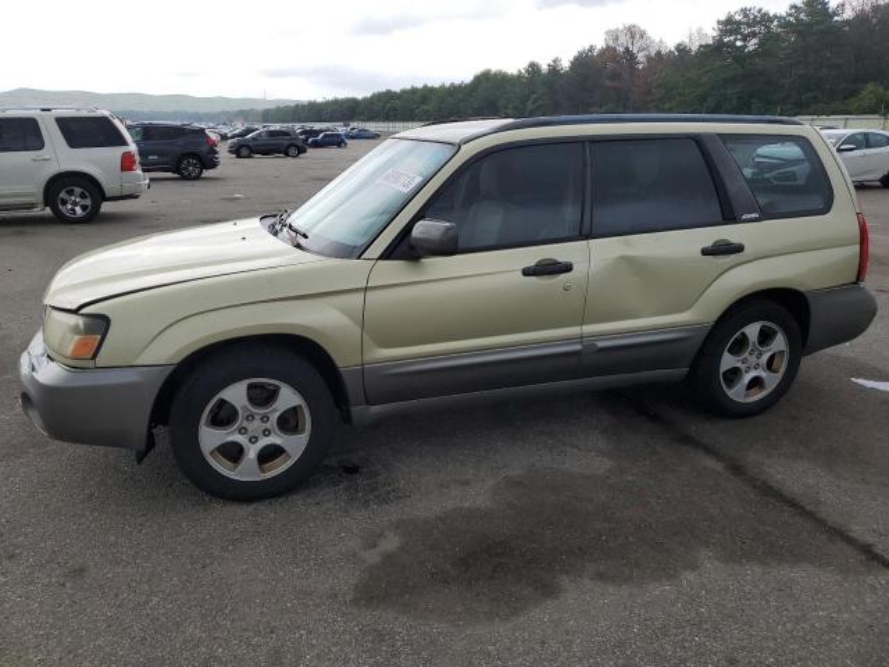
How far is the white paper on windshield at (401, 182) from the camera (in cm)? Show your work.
Endpoints: (386, 173), (418, 186)
Actual size ≈ 18.1 cm
Apparent size = sqrt((418 - 386)^2 + (186 - 173)^2) = 35 px
Focal length ≈ 750 px
Distance = focal length * actual size / apparent size = 750 * 18.1 / 35 = 387.9 cm
